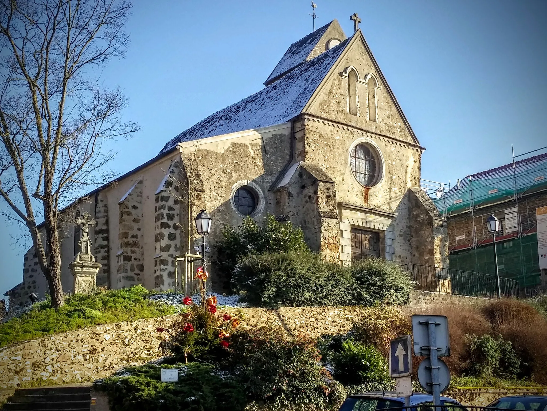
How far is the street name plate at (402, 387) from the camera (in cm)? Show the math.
Edge pixels: (404, 376), (404, 396)
True size ≈ 25.4 cm
Size in pixels = 396 - 376 = 20 px
Focal length ≈ 680 px
Depth = focal length × true size / size in pixels = 680 × 25.4 / 20 = 863.6 cm
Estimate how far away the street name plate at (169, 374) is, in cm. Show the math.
Edge pixels: (160, 375), (178, 375)
True size ≈ 33.8 cm
Size in pixels = 178 - 160 = 18 px
Depth = focal length × true size / size in pixels = 680 × 33.8 / 18 = 1276.9 cm
